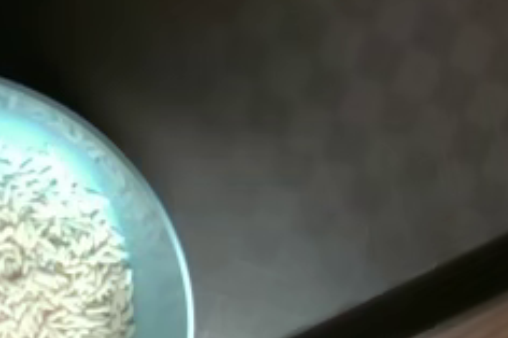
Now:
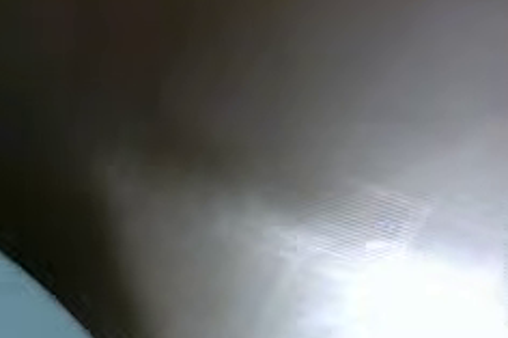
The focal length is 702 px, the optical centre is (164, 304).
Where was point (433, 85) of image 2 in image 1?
[239, 173]
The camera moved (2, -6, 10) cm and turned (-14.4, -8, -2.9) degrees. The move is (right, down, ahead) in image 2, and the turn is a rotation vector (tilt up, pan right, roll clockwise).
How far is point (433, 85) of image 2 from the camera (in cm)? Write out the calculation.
Same point in image 1: (239, 173)
Lens distortion: small
Corrected for the turn = (239, 173) rotated by (14.4, 8, 2.9) degrees = (364, -22)
Shift in y = -22 - 85 = -107 px
Pixels from centre = -22 - 304 = -326 px
Depth = (focal length × move down - pixels from centre × move ahead) / shift = (702 × (-6) - (-326) × 10) / (-107) = (-4212 - (-3260)) / (-107) = -952 / (-107) = 8.9 cm
